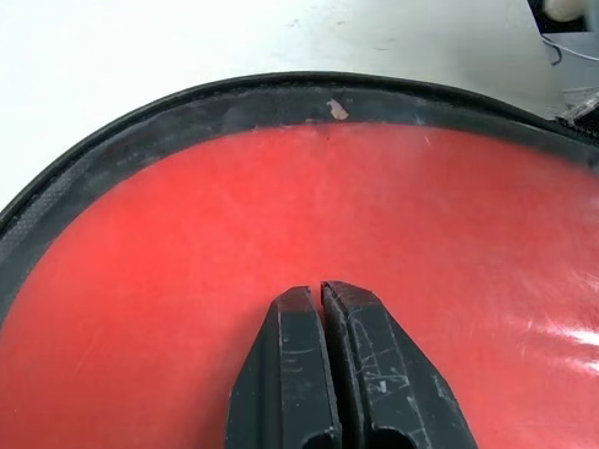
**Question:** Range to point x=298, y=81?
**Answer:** 14.9 centimeters

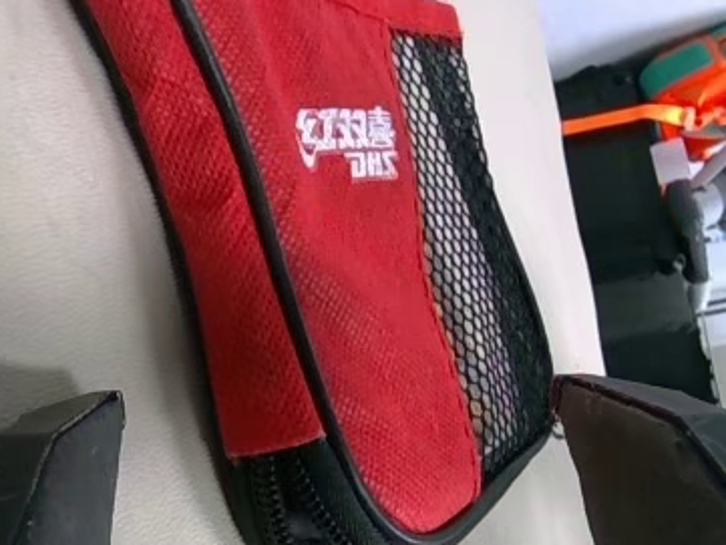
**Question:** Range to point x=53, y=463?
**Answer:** 7.4 centimeters

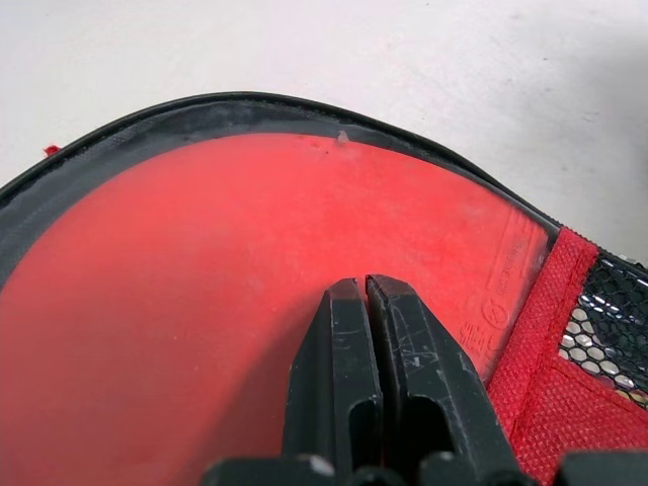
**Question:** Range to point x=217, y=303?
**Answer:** 10.4 centimeters

